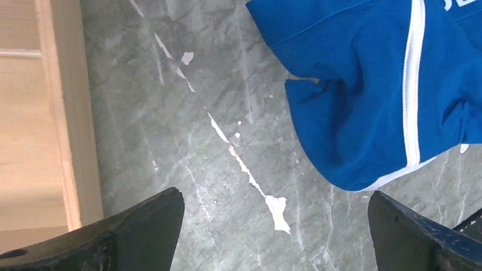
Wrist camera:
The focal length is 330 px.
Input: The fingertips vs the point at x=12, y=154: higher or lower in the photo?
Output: lower
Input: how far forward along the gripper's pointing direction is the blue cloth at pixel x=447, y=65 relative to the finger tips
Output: about 9.9 centimetres
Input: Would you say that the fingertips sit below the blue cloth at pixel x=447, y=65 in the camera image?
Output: yes
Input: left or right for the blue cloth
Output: right
